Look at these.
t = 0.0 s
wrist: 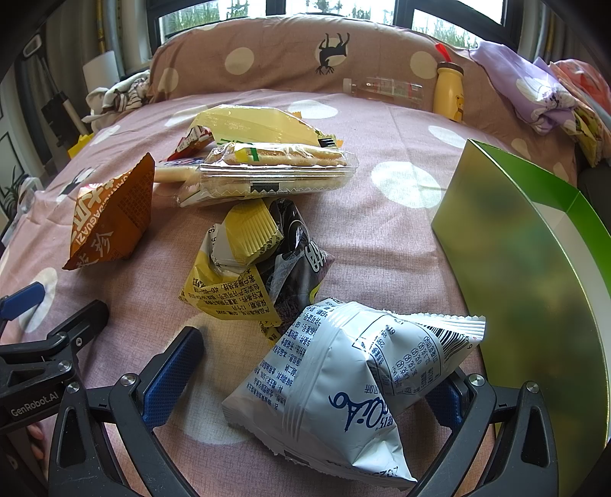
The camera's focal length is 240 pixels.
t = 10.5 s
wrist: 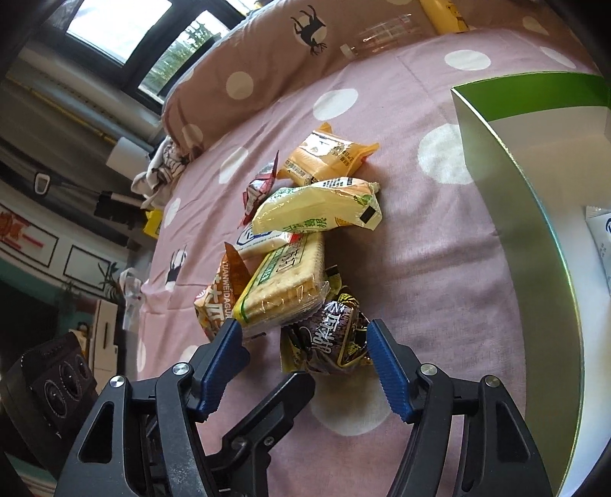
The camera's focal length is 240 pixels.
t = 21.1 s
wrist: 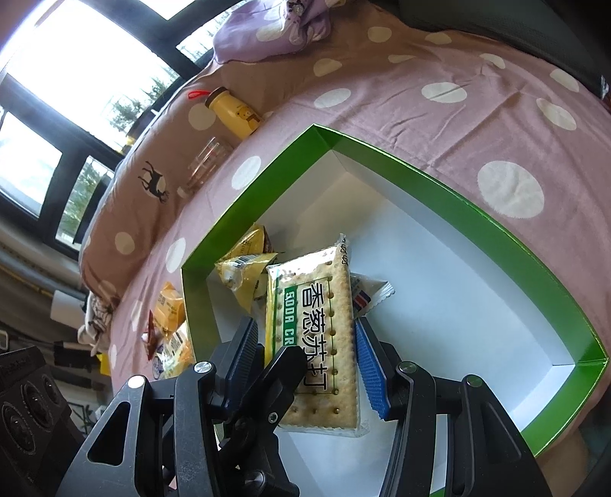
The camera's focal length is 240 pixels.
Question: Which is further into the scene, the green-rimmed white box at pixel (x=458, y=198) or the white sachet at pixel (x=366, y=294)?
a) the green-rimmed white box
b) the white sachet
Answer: b

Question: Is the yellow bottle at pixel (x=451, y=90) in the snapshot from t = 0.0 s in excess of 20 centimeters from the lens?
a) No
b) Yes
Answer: b

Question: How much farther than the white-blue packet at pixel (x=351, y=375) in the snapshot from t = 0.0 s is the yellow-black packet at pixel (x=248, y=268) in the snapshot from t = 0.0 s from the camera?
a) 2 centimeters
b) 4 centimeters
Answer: a

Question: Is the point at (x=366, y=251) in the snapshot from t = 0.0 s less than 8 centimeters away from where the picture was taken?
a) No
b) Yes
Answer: a

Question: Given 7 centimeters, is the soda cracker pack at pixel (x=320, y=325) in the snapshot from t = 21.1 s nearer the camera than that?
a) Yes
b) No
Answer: b

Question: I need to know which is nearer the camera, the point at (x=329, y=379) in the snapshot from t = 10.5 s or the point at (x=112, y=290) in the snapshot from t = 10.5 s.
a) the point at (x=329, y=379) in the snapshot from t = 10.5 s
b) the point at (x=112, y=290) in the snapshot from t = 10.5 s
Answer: a

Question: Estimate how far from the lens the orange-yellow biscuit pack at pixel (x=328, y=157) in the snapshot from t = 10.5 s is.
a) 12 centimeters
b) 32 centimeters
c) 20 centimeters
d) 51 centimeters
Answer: c

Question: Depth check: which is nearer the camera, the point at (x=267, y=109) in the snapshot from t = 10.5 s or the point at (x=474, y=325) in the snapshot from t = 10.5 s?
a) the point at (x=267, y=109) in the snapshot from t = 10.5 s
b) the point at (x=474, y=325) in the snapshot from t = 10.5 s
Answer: b

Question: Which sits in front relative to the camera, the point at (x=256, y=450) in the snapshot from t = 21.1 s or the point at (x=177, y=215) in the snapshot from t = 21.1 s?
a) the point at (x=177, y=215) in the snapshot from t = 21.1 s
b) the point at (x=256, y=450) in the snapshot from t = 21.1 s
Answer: b

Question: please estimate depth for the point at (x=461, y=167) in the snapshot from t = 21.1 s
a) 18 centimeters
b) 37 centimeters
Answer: a

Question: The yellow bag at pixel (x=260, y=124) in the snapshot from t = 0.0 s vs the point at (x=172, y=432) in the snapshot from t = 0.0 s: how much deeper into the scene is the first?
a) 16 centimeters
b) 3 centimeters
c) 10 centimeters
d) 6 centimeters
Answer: b

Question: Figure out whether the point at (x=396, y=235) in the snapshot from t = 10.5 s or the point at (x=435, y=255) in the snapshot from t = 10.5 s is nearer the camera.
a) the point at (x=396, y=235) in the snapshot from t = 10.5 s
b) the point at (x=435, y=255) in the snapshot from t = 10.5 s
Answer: b

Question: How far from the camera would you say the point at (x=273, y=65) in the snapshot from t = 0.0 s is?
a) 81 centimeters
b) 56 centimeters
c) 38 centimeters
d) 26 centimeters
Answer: c

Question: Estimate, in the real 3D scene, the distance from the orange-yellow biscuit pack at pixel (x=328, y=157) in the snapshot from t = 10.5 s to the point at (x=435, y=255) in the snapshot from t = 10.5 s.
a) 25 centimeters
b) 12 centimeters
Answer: b

